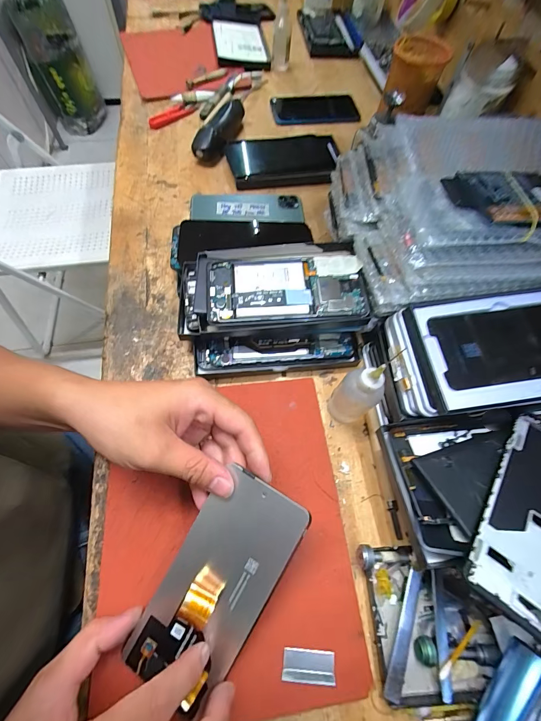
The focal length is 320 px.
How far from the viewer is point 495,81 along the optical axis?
39.2cm

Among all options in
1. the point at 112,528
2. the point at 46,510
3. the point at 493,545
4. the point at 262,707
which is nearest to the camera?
the point at 493,545

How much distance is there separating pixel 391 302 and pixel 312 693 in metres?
0.309

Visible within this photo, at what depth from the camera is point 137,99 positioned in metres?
0.524

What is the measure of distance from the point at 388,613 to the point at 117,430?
0.256 meters

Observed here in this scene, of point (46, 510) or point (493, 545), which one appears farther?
point (46, 510)

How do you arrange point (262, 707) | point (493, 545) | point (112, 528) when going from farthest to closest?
point (112, 528)
point (262, 707)
point (493, 545)

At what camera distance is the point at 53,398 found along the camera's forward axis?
0.226 metres

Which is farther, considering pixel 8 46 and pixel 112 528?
pixel 8 46

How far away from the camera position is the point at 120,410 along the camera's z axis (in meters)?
0.217

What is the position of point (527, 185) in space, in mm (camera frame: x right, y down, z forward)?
(214, -145, 264)

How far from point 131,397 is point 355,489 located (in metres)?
0.215

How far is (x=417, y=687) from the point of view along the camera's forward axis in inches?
9.27

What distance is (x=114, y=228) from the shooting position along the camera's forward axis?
16.37 inches

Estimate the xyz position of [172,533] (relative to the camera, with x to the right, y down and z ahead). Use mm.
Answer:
(-83, 148, 270)

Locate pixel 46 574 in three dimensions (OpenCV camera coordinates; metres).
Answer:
(-0.216, 0.207, 0.306)

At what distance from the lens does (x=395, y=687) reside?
22.7 cm

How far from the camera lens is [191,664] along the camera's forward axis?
203 millimetres

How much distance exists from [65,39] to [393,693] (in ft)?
6.259

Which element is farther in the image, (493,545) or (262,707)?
(262,707)

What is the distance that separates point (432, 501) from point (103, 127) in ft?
6.020

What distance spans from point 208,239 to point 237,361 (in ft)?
0.547

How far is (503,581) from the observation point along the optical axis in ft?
0.624
